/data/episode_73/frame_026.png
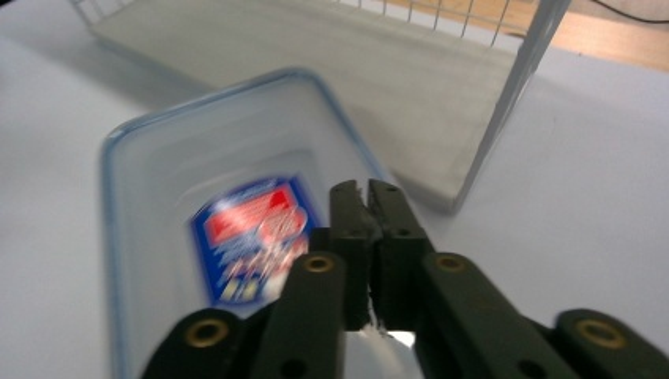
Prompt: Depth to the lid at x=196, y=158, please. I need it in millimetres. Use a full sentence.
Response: Looking through the camera, the lid at x=196, y=158 is about 166 mm away.

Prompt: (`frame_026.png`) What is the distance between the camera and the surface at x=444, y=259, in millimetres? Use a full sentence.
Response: The image puts the surface at x=444, y=259 at a depth of 73 mm.

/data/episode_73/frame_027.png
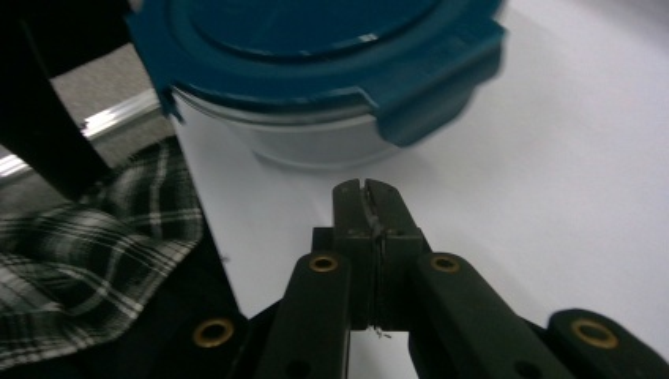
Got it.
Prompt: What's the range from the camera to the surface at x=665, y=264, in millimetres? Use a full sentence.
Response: Looking through the camera, the surface at x=665, y=264 is about 130 mm away.

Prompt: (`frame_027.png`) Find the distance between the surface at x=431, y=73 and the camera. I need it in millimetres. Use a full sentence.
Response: The surface at x=431, y=73 lies at roughly 106 mm from the camera.

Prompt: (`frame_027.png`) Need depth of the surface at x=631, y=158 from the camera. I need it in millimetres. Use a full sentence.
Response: The camera is separated from the surface at x=631, y=158 by 152 mm.

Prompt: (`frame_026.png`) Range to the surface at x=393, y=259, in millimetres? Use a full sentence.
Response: The surface at x=393, y=259 lies at roughly 77 mm from the camera.

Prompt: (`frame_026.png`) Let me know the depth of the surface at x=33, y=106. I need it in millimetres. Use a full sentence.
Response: The z-distance from the camera to the surface at x=33, y=106 is 304 mm.

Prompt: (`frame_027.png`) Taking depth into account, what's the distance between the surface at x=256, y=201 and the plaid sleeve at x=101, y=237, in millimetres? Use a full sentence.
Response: Between the surface at x=256, y=201 and the plaid sleeve at x=101, y=237, the distance is 165 mm.

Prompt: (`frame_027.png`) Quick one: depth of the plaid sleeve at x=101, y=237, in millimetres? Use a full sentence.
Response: Measured from the camera, the plaid sleeve at x=101, y=237 is 256 mm away.

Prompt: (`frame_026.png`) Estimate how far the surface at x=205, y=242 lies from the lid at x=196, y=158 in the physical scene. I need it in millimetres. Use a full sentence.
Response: Measured point to point, the lid at x=196, y=158 and the surface at x=205, y=242 are 48 mm apart.

